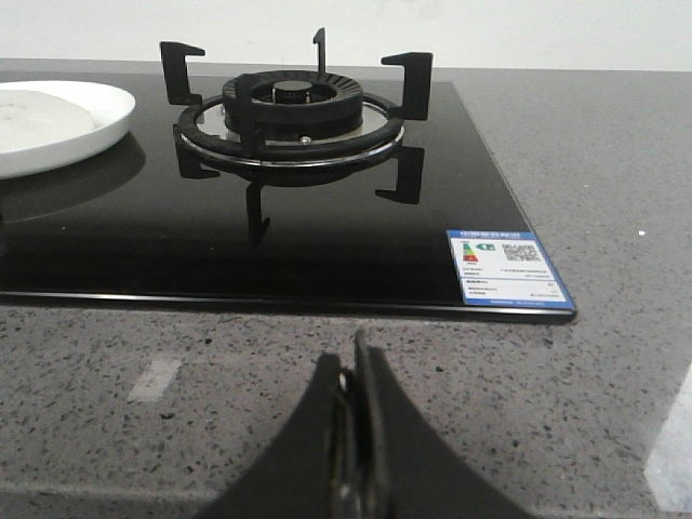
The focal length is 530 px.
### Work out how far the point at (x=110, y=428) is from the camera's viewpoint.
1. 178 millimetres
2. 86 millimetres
1

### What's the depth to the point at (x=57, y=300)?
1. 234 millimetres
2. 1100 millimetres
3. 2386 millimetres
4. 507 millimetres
1

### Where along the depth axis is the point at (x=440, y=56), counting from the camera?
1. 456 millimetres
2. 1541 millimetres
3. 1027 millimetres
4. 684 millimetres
4

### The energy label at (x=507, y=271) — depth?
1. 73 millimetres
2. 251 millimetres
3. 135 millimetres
2

